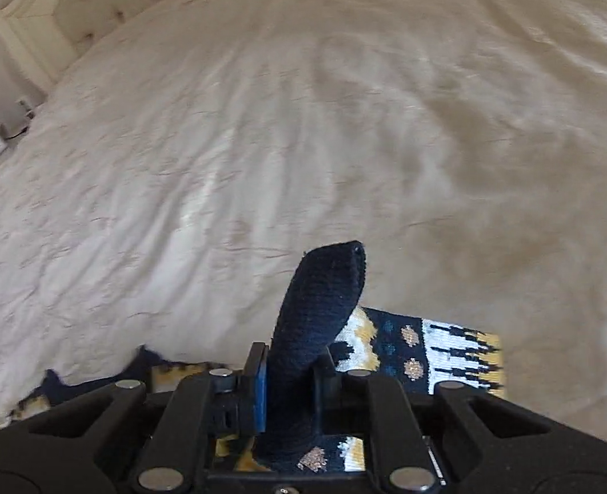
I'd like the distance from the camera to the spot at pixel column 255, row 209. (Unit: cm)

47.7

Let me know the depth of the spot at pixel column 513, row 103. (Unit: cm)

43.4

Determine the distance from the spot at pixel column 276, row 212 to the spot at pixel column 513, row 103. (Unit: cm)

30.6

Estimate how far from the lens the spot at pixel column 583, row 343 is. (Unit: cm)

24.5

